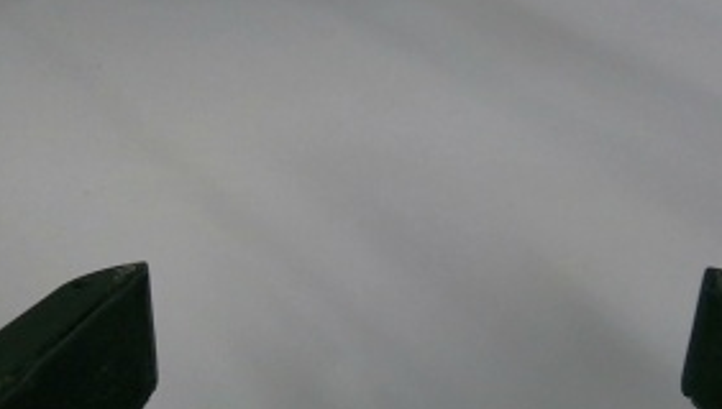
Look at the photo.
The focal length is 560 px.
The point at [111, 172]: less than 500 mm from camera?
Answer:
yes
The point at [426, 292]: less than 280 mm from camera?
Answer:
yes
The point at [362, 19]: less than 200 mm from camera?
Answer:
no
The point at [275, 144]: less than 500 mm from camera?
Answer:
yes
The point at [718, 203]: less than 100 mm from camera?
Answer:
no
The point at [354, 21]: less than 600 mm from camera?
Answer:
yes
